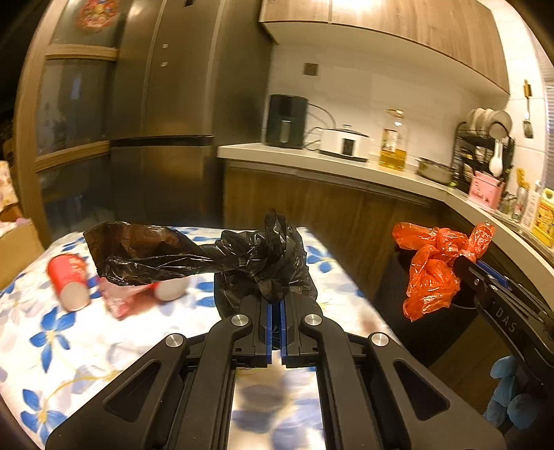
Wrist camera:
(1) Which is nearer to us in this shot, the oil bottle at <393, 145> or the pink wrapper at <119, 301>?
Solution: It looks like the pink wrapper is nearer.
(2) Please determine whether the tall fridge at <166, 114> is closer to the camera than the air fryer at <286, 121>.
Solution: yes
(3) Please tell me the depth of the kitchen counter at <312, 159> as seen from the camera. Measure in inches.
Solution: About 31.2 in from the camera.
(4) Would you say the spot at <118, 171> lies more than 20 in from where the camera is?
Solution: yes
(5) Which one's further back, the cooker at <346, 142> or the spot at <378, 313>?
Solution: The cooker at <346, 142>, by depth.
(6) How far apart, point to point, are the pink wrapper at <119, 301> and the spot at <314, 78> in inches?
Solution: 57.0 in or so.
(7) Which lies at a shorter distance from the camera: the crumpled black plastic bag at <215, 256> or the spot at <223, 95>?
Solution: Closer: the crumpled black plastic bag at <215, 256>
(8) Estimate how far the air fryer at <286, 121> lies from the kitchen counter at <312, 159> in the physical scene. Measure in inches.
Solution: 14.6 in
